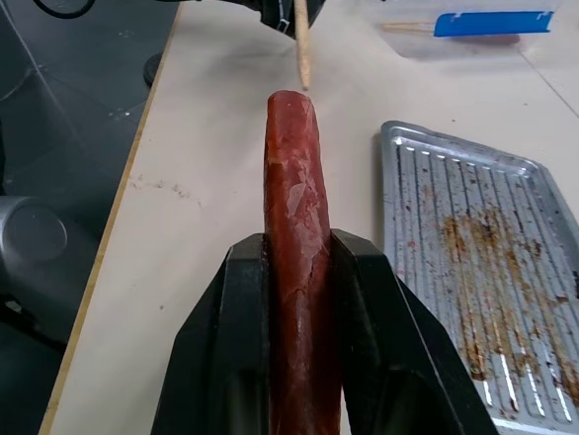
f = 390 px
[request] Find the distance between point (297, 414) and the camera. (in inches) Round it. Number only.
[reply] 3
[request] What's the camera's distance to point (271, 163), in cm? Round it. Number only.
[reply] 10
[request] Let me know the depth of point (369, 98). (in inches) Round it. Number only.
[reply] 14
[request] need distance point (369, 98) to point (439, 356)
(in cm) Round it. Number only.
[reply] 31
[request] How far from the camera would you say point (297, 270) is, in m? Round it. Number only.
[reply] 0.08
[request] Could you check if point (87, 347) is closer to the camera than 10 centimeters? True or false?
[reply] false
